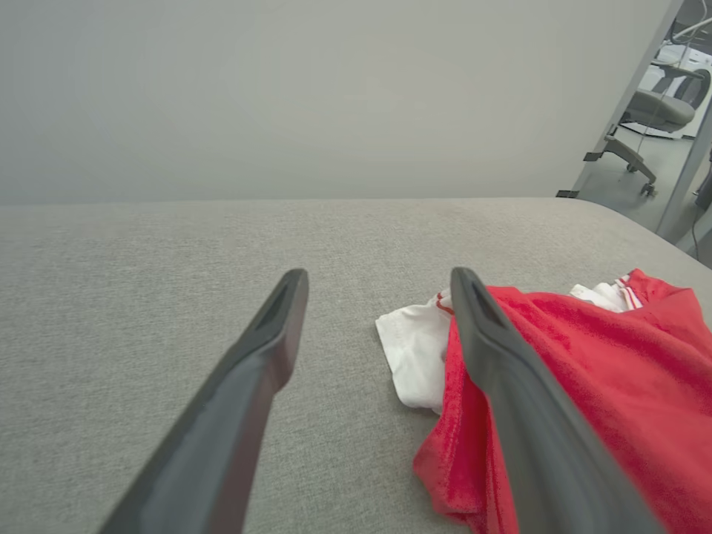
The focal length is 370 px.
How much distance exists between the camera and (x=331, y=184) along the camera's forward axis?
0.647 meters

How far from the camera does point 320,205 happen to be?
1.364ft

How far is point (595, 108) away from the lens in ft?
2.224

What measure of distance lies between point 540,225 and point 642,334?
25.0 centimetres

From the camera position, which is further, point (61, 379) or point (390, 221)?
point (390, 221)

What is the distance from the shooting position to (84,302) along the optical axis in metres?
0.241

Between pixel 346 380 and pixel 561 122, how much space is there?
0.705 metres

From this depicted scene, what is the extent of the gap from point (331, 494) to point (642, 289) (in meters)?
0.332

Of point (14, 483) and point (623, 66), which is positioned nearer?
point (14, 483)

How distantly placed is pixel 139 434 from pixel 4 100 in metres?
0.541

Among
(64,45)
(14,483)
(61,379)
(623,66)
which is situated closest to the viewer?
(14,483)

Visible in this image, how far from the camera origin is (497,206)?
505 millimetres

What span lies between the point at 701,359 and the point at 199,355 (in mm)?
324

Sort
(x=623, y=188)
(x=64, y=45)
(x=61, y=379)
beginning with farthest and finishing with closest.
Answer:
(x=623, y=188) → (x=64, y=45) → (x=61, y=379)

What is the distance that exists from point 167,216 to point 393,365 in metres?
0.254

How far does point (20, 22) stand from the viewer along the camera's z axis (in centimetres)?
41.0

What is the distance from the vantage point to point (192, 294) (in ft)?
0.858

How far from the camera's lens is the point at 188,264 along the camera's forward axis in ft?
0.939

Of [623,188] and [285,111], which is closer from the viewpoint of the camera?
[285,111]

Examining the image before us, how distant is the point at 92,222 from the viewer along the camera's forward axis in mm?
319

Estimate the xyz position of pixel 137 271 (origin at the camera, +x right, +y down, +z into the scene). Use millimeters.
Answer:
(-163, 3, 272)

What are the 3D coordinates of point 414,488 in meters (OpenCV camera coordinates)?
(0.030, 0.112, 0.185)

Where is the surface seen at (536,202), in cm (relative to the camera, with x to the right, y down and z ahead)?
(27.7, -9.9, 54.2)
